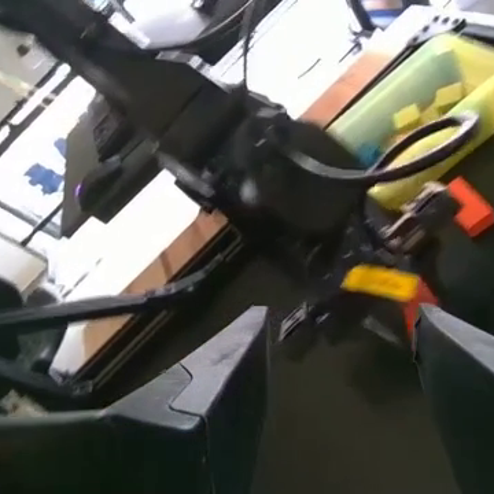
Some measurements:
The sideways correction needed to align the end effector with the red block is 146 mm right.
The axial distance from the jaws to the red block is 309 mm.
